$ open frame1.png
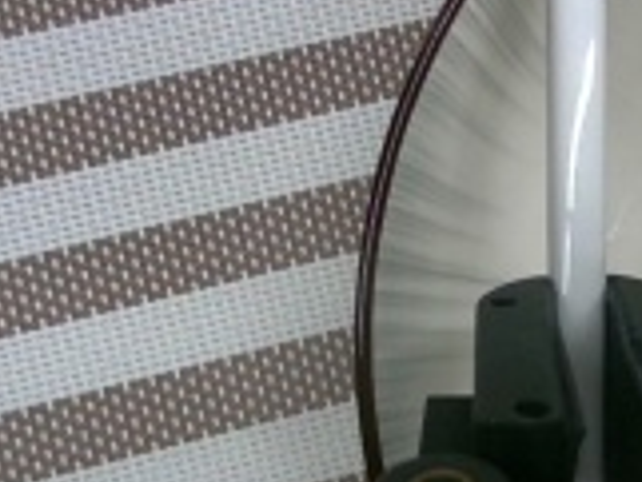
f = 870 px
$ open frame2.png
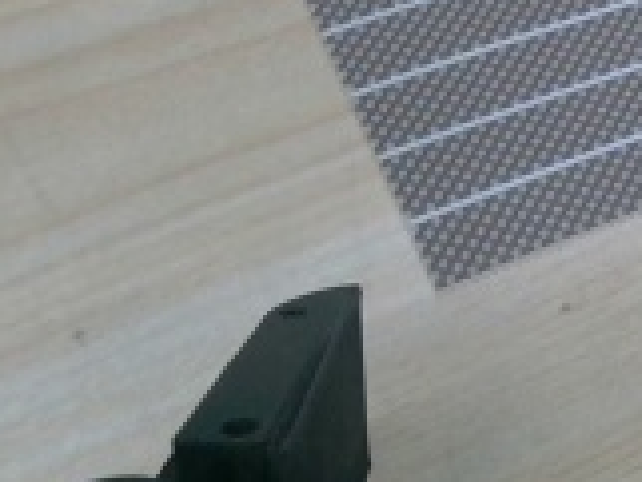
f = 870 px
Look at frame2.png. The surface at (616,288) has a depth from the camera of 5.4 inches.
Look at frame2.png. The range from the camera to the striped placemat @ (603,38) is 6.0 inches.
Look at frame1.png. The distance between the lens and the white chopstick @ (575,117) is 3.4 inches.
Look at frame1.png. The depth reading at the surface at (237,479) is 5.4 inches.
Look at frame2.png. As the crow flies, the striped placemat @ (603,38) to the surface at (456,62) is 1.1 inches.
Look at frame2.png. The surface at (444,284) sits 5.5 inches from the camera.
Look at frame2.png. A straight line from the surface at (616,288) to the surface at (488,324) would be 0.9 inches long.
